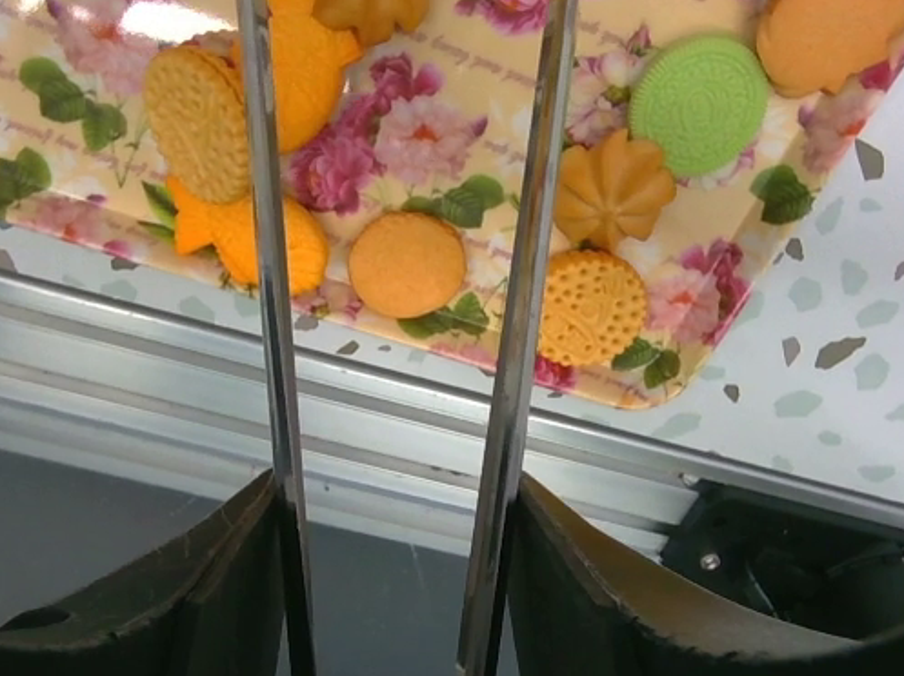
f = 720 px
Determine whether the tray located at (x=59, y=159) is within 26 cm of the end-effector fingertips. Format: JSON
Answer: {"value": true}
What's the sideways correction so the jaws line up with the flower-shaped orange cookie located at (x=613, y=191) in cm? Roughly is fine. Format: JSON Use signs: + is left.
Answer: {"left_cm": -7}
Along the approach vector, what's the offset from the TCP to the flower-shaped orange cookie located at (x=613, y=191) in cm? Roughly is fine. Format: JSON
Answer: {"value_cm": 12}
